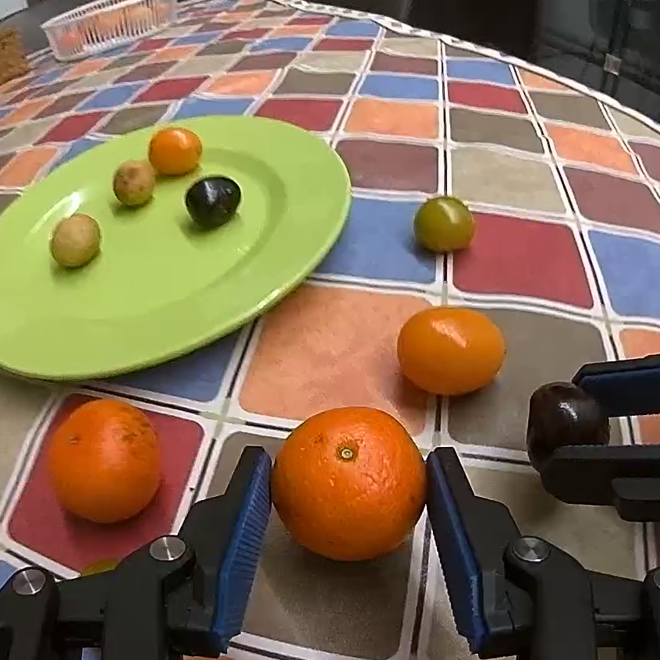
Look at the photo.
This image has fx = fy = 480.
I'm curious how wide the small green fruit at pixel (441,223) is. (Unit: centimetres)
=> About 2.9 centimetres
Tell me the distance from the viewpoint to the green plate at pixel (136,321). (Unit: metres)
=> About 0.184 metres
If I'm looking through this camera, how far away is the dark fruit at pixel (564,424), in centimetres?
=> About 12.2 centimetres
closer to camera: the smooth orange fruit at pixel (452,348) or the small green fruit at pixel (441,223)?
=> The smooth orange fruit
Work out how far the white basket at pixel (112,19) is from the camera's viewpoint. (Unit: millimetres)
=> About 569 millimetres
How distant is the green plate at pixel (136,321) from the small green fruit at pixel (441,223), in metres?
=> About 0.140 metres
